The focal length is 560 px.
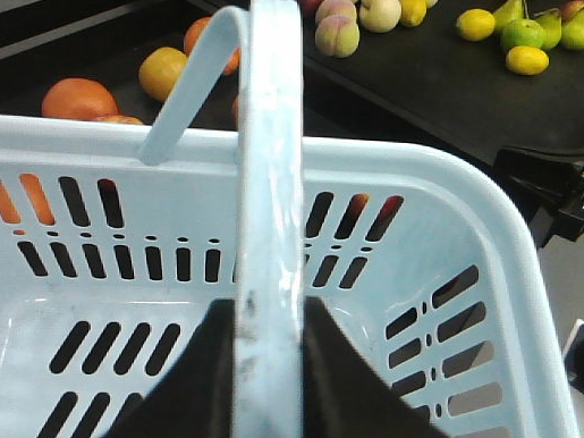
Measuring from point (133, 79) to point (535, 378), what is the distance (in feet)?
2.71

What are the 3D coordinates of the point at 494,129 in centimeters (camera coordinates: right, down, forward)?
(34.7, -15.4, 98.6)

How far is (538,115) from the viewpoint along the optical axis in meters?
1.04

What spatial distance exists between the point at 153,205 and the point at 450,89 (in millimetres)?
895

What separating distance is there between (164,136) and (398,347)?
18.4cm

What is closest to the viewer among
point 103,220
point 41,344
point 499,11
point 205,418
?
point 205,418

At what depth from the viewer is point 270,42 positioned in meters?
0.13

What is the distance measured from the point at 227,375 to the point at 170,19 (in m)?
1.02

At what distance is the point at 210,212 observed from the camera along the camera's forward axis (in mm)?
275

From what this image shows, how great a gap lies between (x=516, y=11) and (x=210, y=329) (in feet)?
3.95

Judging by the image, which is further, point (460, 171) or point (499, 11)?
point (499, 11)

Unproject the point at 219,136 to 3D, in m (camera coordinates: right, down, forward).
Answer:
(-0.032, -0.036, 0.244)

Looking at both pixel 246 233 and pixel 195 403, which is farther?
pixel 246 233

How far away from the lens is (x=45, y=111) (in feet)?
2.32

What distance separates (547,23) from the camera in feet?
3.69

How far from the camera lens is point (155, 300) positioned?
1.138 feet

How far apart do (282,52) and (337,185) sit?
0.447 feet

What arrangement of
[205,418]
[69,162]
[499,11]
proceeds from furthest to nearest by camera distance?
[499,11] → [69,162] → [205,418]

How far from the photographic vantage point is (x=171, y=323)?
344mm

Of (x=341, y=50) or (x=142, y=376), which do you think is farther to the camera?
(x=341, y=50)

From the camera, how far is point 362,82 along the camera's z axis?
1019 millimetres

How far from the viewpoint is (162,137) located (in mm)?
222

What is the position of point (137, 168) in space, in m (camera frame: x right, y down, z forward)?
(-0.068, -0.022, 0.243)
